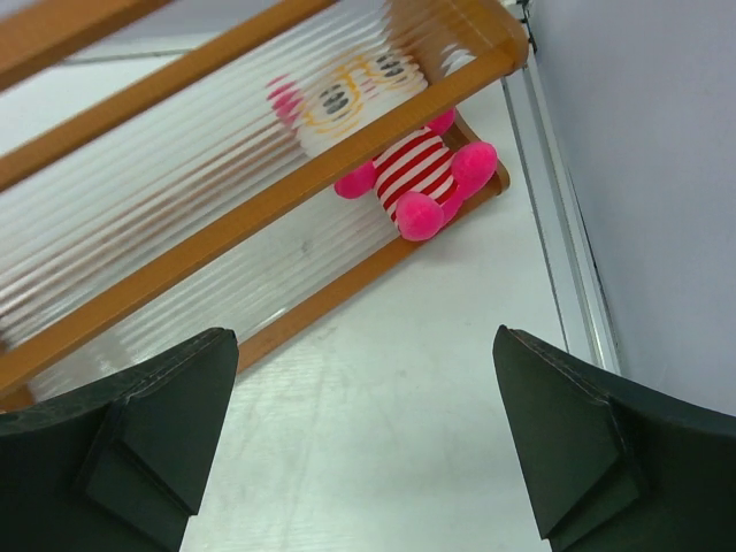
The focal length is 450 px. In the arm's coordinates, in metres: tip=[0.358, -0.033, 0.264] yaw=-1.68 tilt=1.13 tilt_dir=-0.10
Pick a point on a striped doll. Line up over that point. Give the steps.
Striped doll: pixel (422, 181)
Spot straight below the gripper: (366, 372)
Offset right in the image ≈ 0.047 m
Offset up in the image ≈ 0.154 m
Image right, in the arm's axes = (cos(yaw), sin(yaw)) = (cos(-1.68), sin(-1.68)) = (-0.109, -0.994)
Image up, in the arm's axes = (-sin(yaw), cos(yaw)) = (0.994, -0.109)
Move = offset right * image right + offset up * image up = 0.047 * (-0.109, -0.994) + 0.154 * (0.994, -0.109) = (0.148, -0.064) m
Target = tip + move = (0.358, -0.033) + (0.148, -0.064) = (0.506, -0.097) m
Distance to move = sqrt(0.148^2 + (-0.064)^2) = 0.161 m
Lined up already (within 0.02 m)? 0.161 >= 0.02, so no
